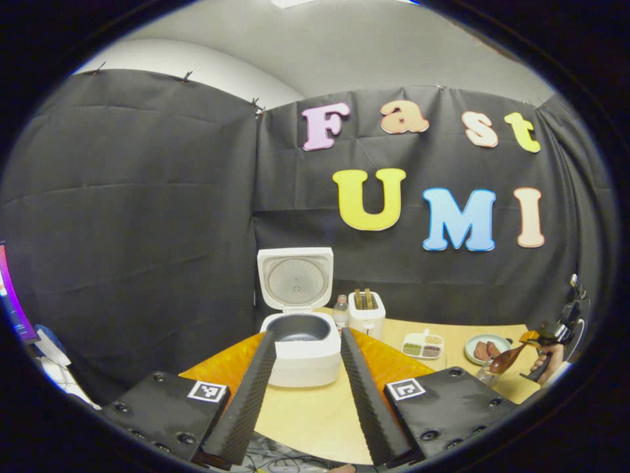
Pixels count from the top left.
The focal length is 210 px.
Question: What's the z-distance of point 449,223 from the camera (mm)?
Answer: About 805 millimetres.

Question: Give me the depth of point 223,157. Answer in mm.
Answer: It's about 1071 millimetres away.

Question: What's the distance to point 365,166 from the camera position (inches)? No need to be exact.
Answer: 39 inches or so.

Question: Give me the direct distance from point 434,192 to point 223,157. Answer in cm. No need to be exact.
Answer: Estimated: 115 centimetres.

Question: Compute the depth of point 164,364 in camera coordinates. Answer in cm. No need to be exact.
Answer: 65 centimetres.

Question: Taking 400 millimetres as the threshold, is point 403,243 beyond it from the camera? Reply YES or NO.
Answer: YES

